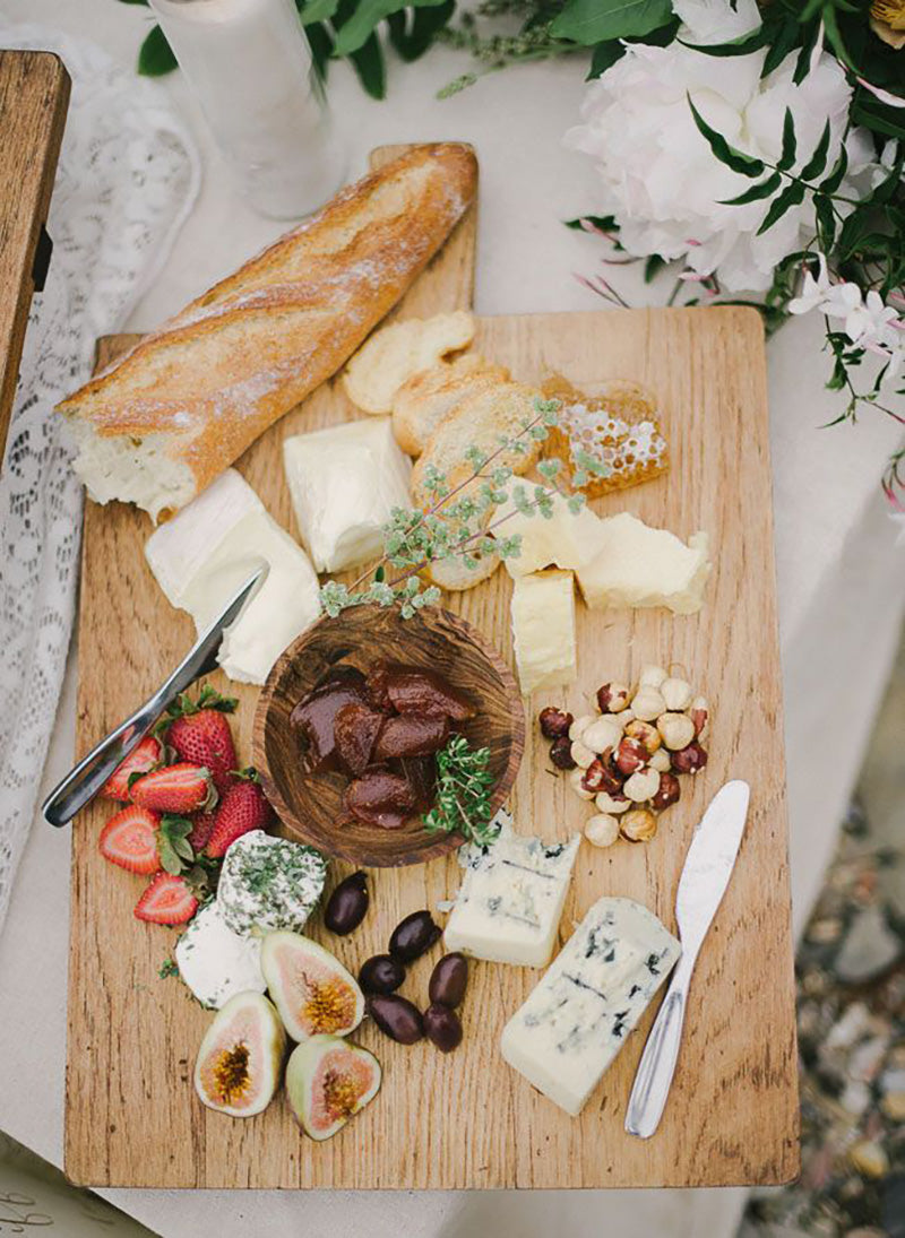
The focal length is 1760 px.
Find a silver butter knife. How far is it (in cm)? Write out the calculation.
Location: (692, 935)
Endpoints: (638, 1135), (734, 781)
Apparent span = √((734 − 638)² + (1135 − 781)²) = 367 px
Real span ≈ 17.0 cm
Distance from the camera = focal length × real span ÷ apparent span = 1760 × 17.0 ÷ 367 = 81.5 cm
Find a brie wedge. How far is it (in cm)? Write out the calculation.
Location: (226, 563)
Endpoints: (195, 499), (278, 655)
Apparent span = √((278 − 195)² + (655 − 499)²) = 177 px
Real span ≈ 8.6 cm
Distance from the camera = focal length × real span ÷ apparent span = 1760 × 8.6 ÷ 177 = 85.5 cm
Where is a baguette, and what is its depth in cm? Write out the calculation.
Location: (263, 336)
Endpoints: (88, 487), (471, 157)
Apparent span = √((471 − 88)² + (487 − 157)²) = 506 px
Real span ≈ 24.7 cm
Distance from the camera = focal length × real span ÷ apparent span = 1760 × 24.7 ÷ 506 = 85.9 cm
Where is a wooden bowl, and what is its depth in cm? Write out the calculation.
Location: (364, 650)
Endpoints: (277, 813), (483, 638)
Apparent span = √((483 − 277)² + (813 − 638)²) = 270 px
Real span ≈ 12.3 cm
Distance from the camera = focal length × real span ÷ apparent span = 1760 × 12.3 ÷ 270 = 80.2 cm
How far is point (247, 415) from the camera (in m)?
0.863
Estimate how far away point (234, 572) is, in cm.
85.5
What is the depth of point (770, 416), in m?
0.887
